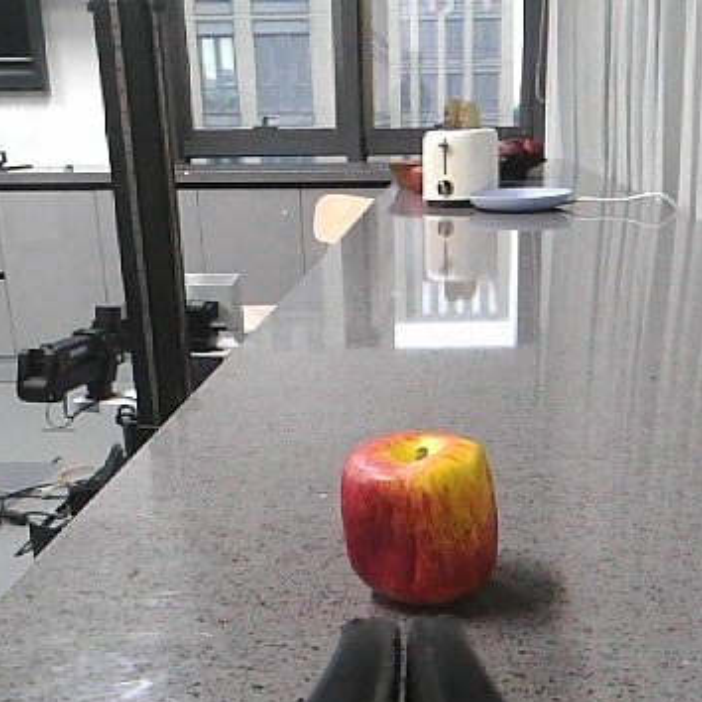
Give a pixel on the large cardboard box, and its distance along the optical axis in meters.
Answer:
The camera can't see the large cardboard box from here.
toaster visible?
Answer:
Yes.
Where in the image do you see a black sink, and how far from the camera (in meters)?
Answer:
This image doesn't seem to have a black sink in it.
